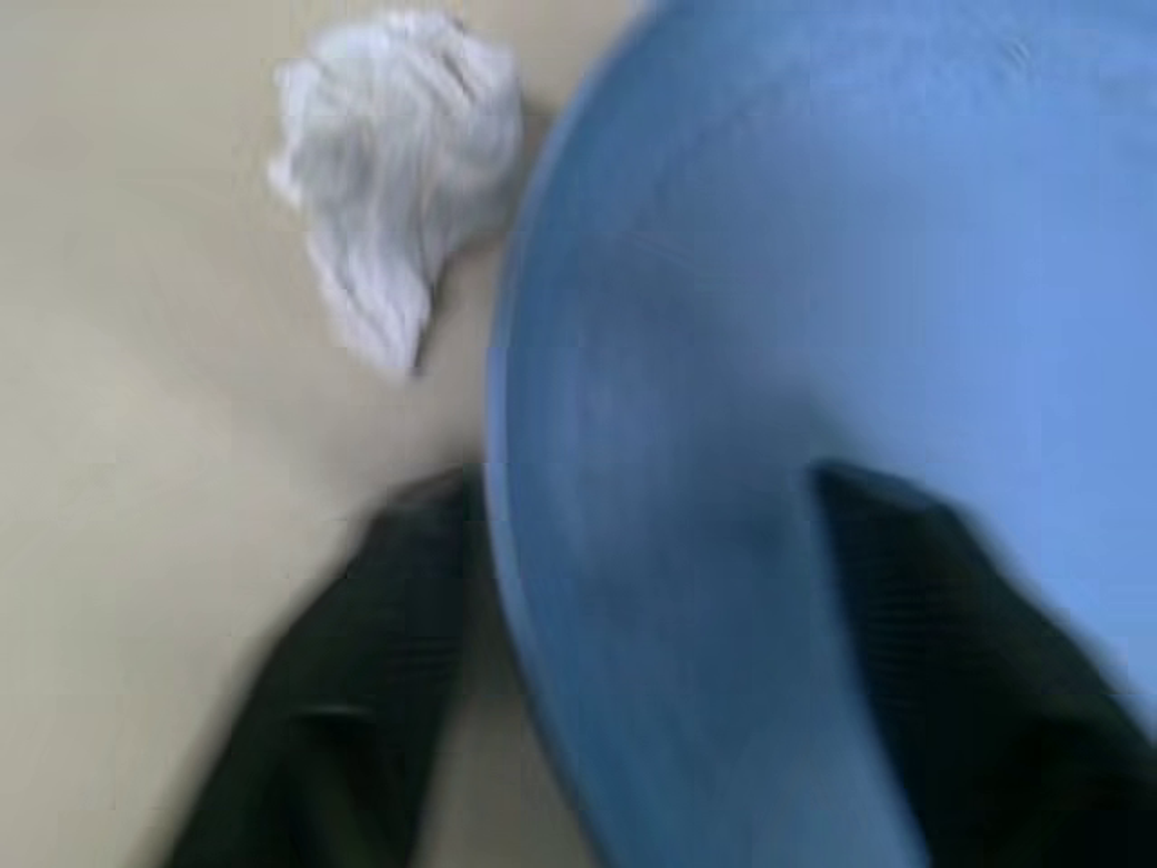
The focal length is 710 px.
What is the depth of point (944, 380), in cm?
12.0
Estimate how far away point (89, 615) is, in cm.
9.5
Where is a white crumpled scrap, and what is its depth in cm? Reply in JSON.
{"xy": [389, 170], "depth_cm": 11.0}
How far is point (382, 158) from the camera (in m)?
0.11
